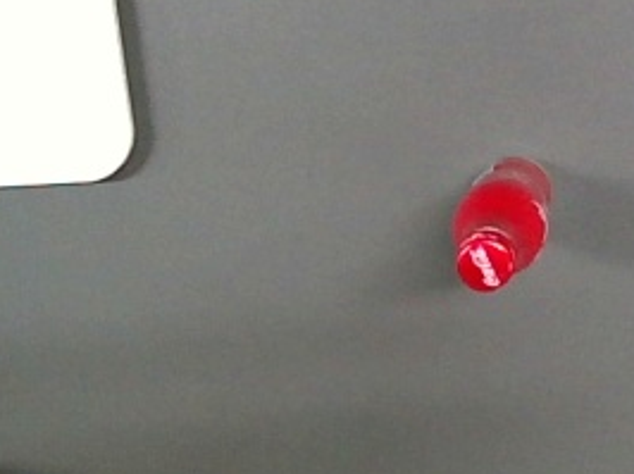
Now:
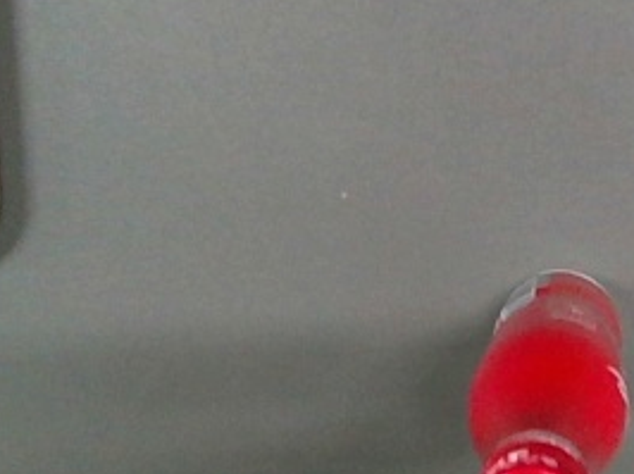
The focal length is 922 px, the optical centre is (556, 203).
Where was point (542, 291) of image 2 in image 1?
[498, 166]
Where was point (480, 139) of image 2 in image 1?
[453, 72]
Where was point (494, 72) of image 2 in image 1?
[459, 27]
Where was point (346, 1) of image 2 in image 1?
out of view
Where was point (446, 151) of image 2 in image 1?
[431, 81]
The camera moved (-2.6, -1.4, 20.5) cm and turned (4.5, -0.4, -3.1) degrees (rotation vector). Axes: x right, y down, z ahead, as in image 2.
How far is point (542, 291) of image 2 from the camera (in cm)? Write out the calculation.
Same point in image 1: (498, 166)
Lens distortion: small
With the camera's turn undone = (498, 166) rotated by (-4.5, 0.4, 3.1) degrees = (505, 236)
Shift in y = 236 − 291 = -55 px
Pixels from centre = 236 − 203 = 33 px
Depth = (focal length × move down − pixels from centre × move ahead) ÷ shift = (922 × (-1.4) − 33 × 20.5) ÷ (-55) = (-1290.8 − 676.5) ÷ (-55) = -1967.3 ÷ (-55) = 35.8 cm
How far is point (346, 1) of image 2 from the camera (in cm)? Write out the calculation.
Same point in image 1: out of view, so can't triangulate
Depth ≈ 38.6 cm
